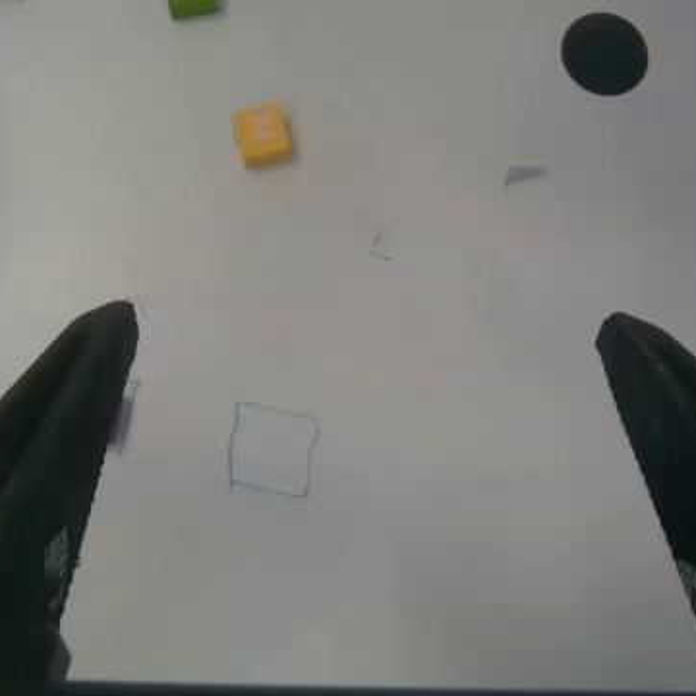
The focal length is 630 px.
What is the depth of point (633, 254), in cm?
39.7
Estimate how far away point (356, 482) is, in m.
0.370
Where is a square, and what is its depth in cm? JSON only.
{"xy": [273, 437], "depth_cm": 37.1}
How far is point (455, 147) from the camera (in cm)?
39.9
